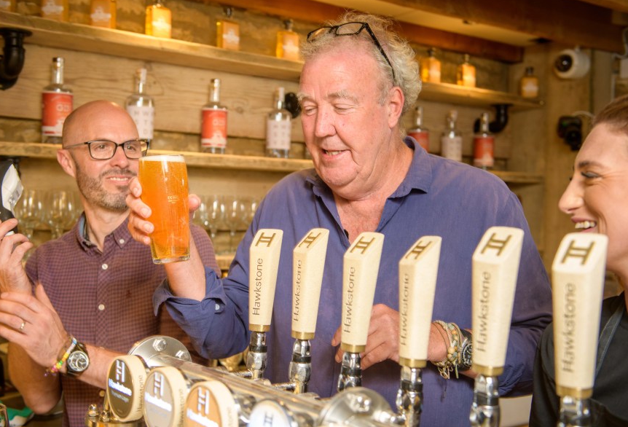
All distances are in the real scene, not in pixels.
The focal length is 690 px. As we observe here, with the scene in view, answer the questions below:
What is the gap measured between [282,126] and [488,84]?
1628 millimetres

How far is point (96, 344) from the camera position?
1.87 meters

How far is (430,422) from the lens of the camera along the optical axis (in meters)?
1.37

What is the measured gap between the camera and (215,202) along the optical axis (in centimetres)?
279

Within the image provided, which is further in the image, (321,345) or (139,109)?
(139,109)

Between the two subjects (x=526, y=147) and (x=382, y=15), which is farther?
(x=526, y=147)

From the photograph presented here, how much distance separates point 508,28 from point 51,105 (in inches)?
82.8

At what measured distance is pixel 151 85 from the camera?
9.23 feet

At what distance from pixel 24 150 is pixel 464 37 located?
8.18 feet

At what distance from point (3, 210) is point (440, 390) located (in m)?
0.89

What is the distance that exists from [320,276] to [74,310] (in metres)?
1.27

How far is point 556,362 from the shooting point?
616mm

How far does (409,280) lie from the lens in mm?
694

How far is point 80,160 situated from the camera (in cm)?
209

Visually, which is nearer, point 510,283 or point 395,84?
point 510,283

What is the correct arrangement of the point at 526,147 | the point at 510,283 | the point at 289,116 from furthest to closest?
the point at 526,147, the point at 289,116, the point at 510,283

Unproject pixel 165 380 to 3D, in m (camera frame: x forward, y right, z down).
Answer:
(0.79, -0.17, 0.19)

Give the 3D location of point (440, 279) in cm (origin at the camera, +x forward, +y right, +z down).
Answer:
(142, 26, 14)

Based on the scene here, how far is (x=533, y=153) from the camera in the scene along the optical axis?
4055mm

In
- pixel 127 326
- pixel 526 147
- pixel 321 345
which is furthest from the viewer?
pixel 526 147

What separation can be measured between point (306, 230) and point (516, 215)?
48 cm

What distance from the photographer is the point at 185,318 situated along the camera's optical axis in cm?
126

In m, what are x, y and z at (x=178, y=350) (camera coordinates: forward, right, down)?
(0.94, -0.19, 0.19)
